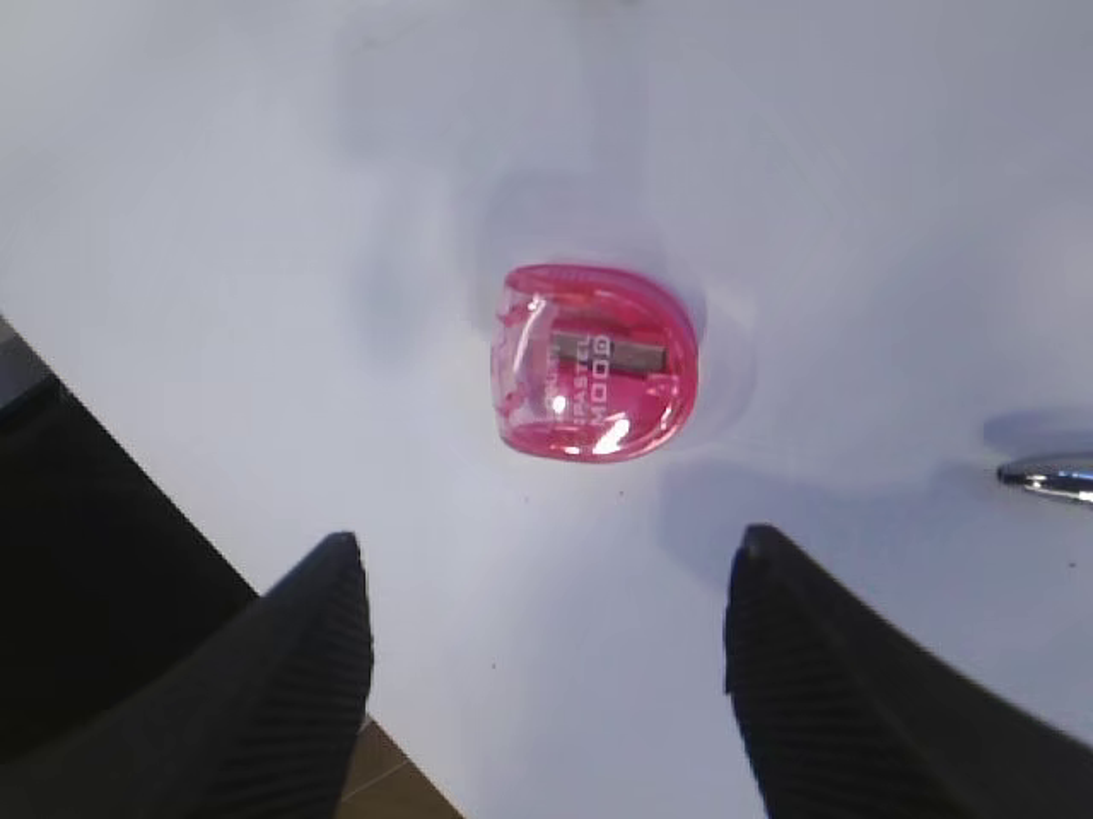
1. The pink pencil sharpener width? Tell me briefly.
The pink pencil sharpener: about 4.0 centimeters.
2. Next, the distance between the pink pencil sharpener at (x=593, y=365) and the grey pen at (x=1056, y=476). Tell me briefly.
My estimate is 9.0 centimeters.
